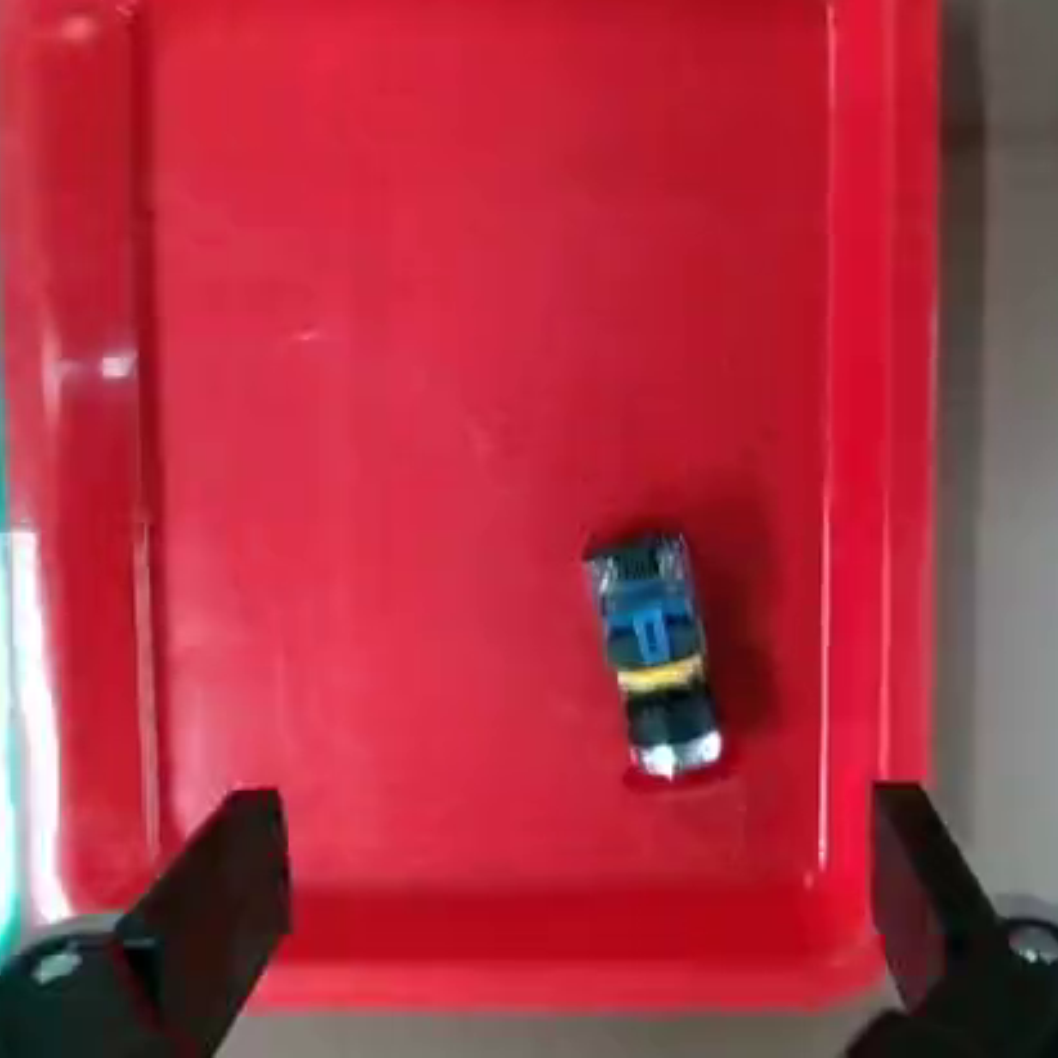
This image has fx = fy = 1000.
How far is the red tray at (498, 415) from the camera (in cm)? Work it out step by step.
True span ≈ 26.0 cm
Opposite edges: (12, 433), (933, 426)
Span in the image = √((933 - 12)² + (433 - 426)²) = 921 px
Depth = focal length · true span / span in the image = 1000 · 26.0 / 921 = 28.2 cm
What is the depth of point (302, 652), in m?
0.313
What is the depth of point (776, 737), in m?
0.313
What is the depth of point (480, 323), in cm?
30.7
